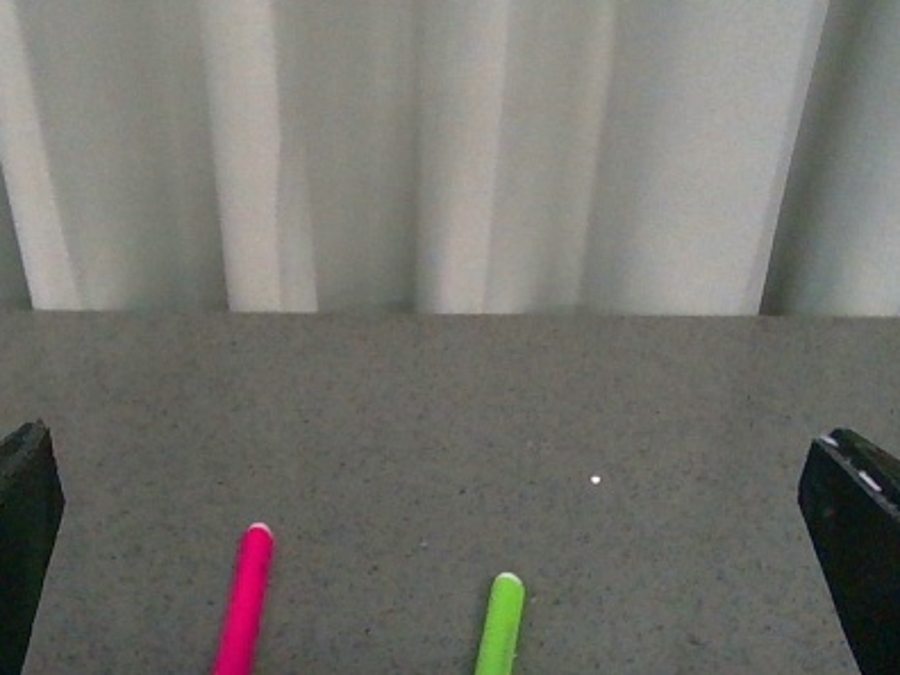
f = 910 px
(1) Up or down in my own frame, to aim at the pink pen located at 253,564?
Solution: Down.
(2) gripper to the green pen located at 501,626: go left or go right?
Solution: Right.
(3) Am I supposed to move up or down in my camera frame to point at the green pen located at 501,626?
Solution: Down.
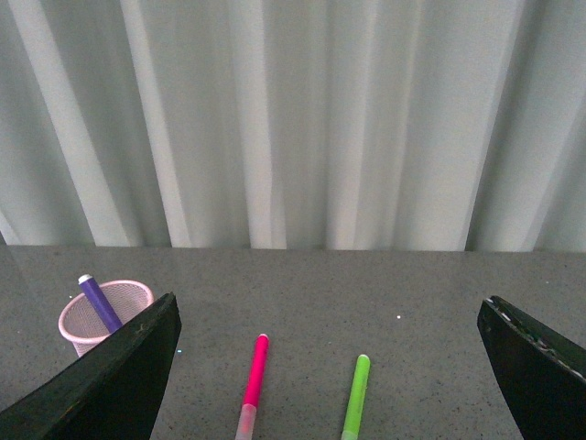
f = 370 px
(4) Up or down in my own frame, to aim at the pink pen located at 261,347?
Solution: Down.
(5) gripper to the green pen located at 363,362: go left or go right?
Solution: Right.
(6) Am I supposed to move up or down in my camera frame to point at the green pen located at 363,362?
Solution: Down.
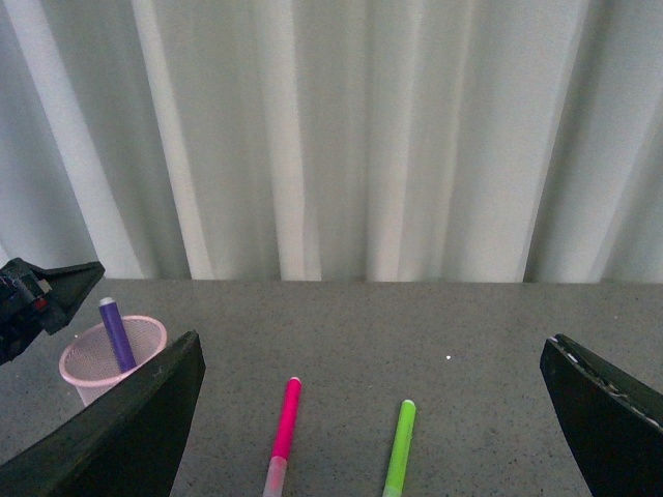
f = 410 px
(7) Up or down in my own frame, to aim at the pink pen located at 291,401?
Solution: Down.
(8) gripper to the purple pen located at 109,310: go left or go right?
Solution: Left.
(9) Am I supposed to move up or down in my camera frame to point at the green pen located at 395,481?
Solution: Down.
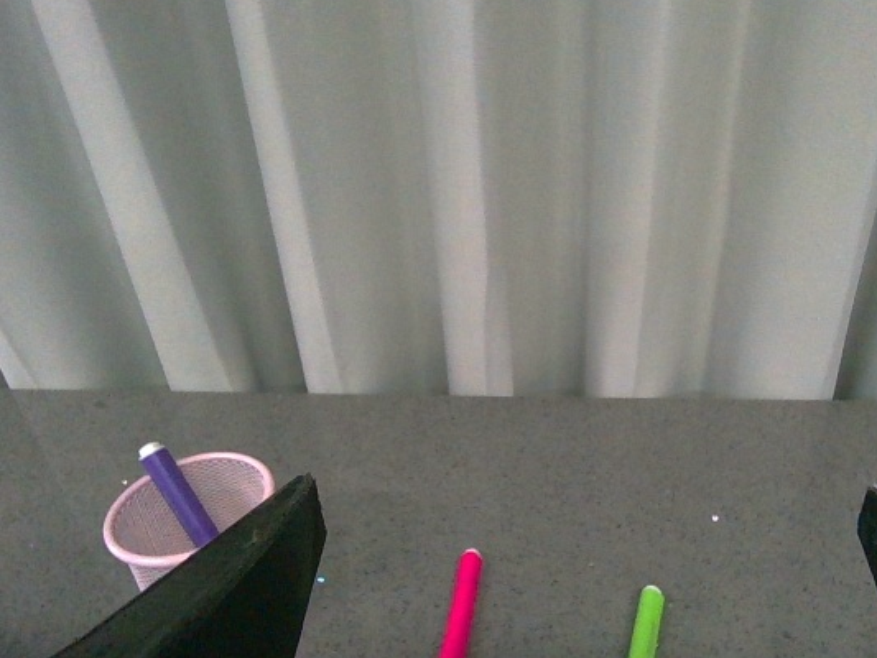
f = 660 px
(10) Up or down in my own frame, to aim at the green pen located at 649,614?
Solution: Down.
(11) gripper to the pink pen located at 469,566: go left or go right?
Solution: Left.
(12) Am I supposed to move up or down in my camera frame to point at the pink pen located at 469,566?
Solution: Down.
